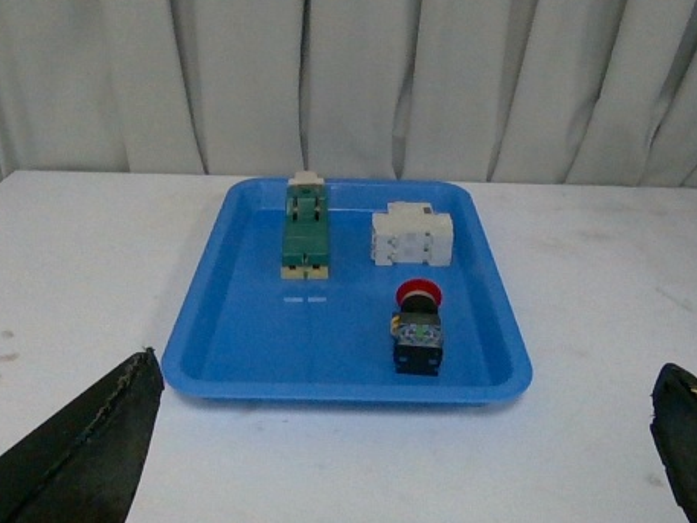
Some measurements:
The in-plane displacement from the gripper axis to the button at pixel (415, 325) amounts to 5cm right and 23cm down.
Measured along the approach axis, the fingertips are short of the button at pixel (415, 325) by 29cm.
